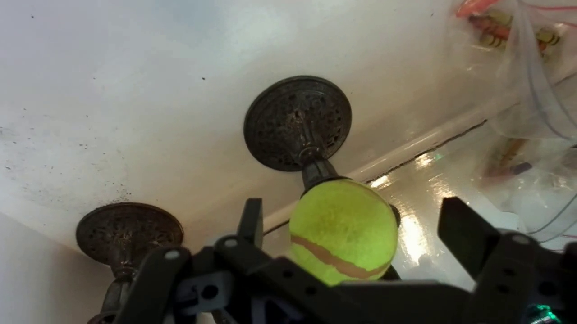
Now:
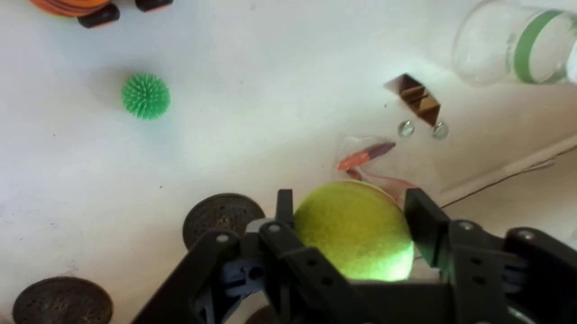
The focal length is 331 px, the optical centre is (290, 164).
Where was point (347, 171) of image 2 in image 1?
[469, 18]
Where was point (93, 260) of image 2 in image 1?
[145, 182]
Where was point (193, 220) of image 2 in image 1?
[255, 118]
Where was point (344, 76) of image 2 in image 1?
out of view
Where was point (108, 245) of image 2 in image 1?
[157, 162]
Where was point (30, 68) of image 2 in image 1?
out of view
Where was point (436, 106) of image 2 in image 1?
out of view
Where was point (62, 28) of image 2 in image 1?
out of view
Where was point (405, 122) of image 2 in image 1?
out of view
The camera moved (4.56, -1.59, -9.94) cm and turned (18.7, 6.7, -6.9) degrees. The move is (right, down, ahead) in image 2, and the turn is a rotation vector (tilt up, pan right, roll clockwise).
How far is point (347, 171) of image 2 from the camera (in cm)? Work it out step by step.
Same point in image 1: (469, 18)
Lens distortion: small
With the camera's turn undone = (469, 18) rotated by (-18.7, -6.7, 6.9) degrees = (419, 156)
Parallax in x = 419 - 347 = 72 px
Pixels from centre = 419 - 290 = 129 px
Depth = (focal length * move right - pixels from centre * move ahead) / parallax = (331 * 4.56 - 129 * (-9.94)) / 72 = (1509.36 - (-1282.26)) / 72 = 2791.62 / 72 = 38.8 cm
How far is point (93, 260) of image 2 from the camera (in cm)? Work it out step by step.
Same point in image 1: (145, 182)
Lens distortion: small
With the camera's turn undone = (145, 182) rotated by (-18.7, -6.7, 6.9) degrees = (75, 278)
Parallax in x = 75 - 93 = -18 px
Pixels from centre = 75 - 290 = -215 px
Depth = (focal length * move right - pixels from centre * move ahead) / parallax = (331 * 4.56 - (-215) * (-9.94)) / (-18) = (1509.36 - 2137.1) / (-18) = -627.74 / (-18) = 34.9 cm
